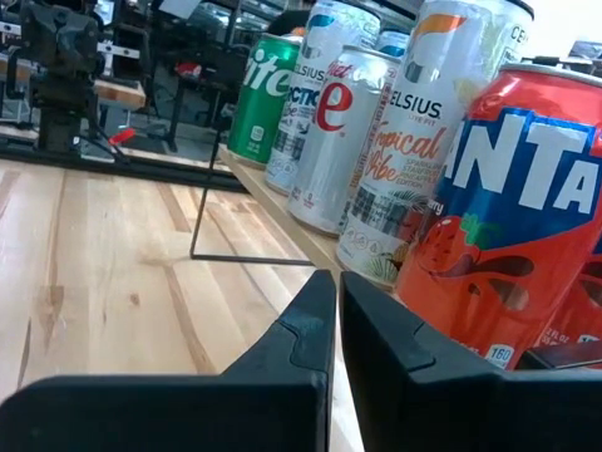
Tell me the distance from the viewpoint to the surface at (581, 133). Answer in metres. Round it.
0.13 m.
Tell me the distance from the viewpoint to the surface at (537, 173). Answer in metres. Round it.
0.14 m.
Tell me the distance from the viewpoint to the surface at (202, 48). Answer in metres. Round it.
3.58 m.
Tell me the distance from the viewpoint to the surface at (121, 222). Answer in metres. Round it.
0.53 m.
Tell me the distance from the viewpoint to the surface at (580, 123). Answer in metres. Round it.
0.13 m.
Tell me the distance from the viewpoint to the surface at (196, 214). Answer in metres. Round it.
0.63 m.
